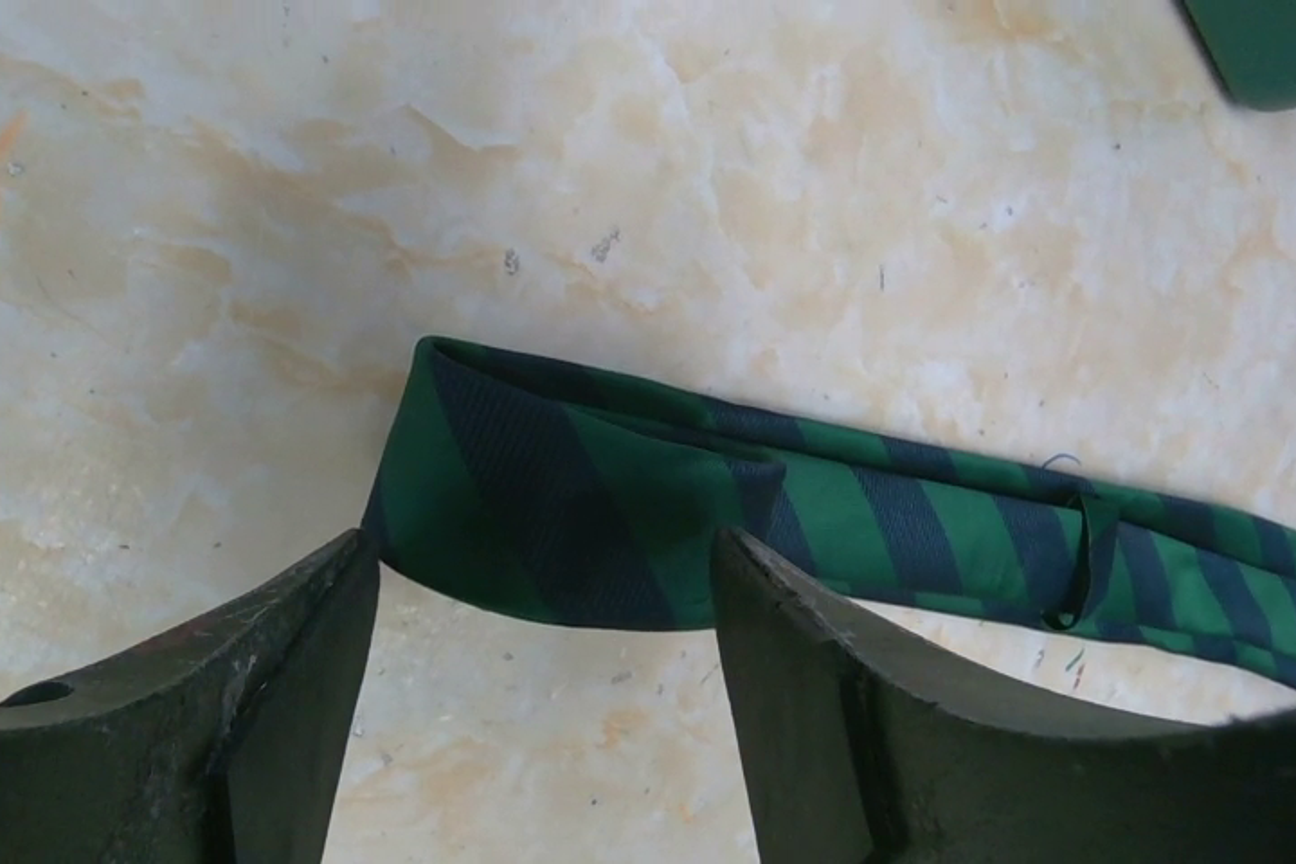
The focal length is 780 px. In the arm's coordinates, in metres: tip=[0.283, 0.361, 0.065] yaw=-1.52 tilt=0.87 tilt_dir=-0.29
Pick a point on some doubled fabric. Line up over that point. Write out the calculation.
Doubled fabric: at (566, 472)
Going straight down, the gripper lands at: (540, 542)
Gap right in the picture ≈ 0.005 m
Gap up in the picture ≈ 0.014 m
Picture right, in the arm's axes = (cos(yaw), sin(yaw)) = (cos(-1.52), sin(-1.52)) = (0.051, -0.999)
Picture up, in the arm's axes = (-sin(yaw), cos(yaw)) = (0.999, 0.051)
Move = gap right × picture right + gap up × picture up = 0.005 × (0.051, -0.999) + 0.014 × (0.999, 0.051) = (0.014, -0.004) m
Goal = tip + move = (0.283, 0.361) + (0.014, -0.004) = (0.297, 0.357) m
Length of the move = √(0.014² + (-0.004)²) = 0.015 m
Lined up already (within 0.02 m)? 0.015 < 0.02, so yes
